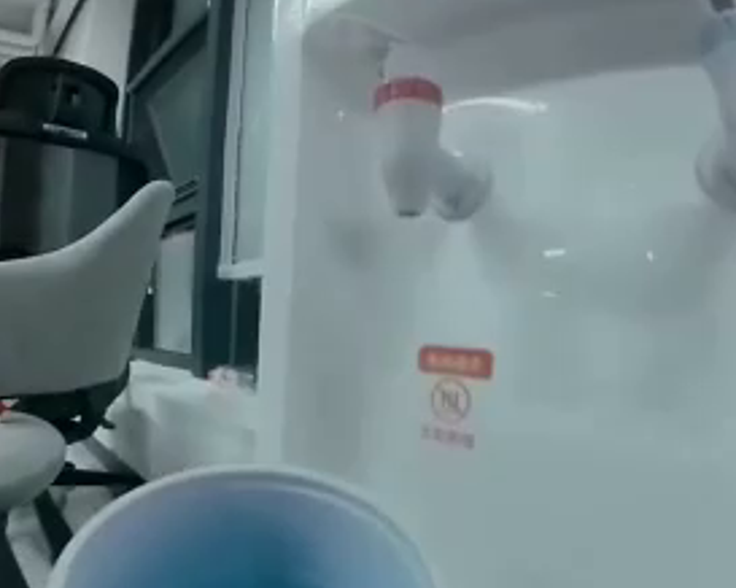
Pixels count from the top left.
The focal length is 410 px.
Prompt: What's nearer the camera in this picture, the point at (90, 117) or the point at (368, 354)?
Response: the point at (368, 354)

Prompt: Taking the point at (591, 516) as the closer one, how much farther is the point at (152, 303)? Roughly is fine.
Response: Depth difference is 1754 mm.

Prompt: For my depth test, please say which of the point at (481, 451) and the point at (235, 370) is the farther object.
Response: Probably the point at (235, 370).

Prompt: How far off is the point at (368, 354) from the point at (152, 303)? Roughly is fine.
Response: 1998 mm

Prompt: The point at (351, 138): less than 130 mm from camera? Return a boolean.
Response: false

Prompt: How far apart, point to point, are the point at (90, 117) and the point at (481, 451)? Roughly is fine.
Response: 951 mm

